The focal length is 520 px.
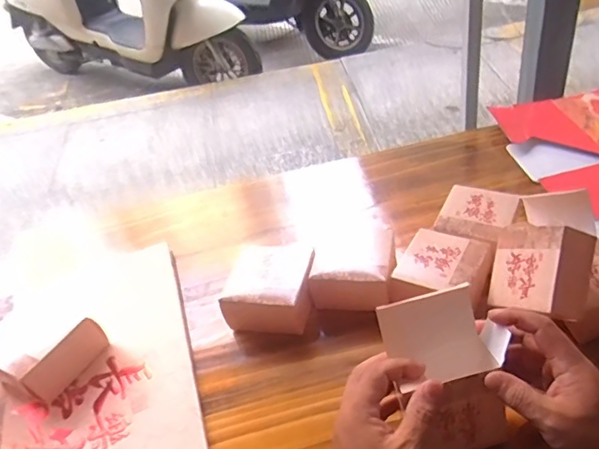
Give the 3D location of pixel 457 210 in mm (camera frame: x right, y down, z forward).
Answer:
(192, -17, 610)

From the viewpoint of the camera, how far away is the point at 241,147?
8.247 feet

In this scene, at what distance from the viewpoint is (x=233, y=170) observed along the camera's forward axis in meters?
2.386

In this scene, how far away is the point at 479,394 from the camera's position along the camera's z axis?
39.5 cm

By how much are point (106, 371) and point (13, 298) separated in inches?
8.05

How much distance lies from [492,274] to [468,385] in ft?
0.549

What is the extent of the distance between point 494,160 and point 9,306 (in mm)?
684

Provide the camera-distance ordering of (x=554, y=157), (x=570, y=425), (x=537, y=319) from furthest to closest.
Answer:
1. (x=554, y=157)
2. (x=537, y=319)
3. (x=570, y=425)

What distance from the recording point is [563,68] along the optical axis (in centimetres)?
115.4

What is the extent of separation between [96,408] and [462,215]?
0.454 metres

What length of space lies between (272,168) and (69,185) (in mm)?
928

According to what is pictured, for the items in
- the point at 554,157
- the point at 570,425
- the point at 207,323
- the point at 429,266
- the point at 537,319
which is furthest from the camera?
the point at 554,157

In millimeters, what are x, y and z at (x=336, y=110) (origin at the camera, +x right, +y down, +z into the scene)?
(206, -558, 2666)

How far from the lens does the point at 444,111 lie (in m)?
2.505

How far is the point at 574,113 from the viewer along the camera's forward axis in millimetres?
801

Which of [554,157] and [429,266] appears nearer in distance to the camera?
[429,266]

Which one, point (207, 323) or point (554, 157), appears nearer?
point (207, 323)

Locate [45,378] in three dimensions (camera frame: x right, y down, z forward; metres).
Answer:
(-0.256, 0.162, 0.576)

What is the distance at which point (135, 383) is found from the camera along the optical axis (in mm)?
582

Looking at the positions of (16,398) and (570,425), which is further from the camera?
(16,398)

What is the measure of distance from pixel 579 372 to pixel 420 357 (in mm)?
132

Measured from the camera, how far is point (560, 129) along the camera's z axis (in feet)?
2.499

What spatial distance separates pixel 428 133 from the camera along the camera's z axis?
238.9 cm
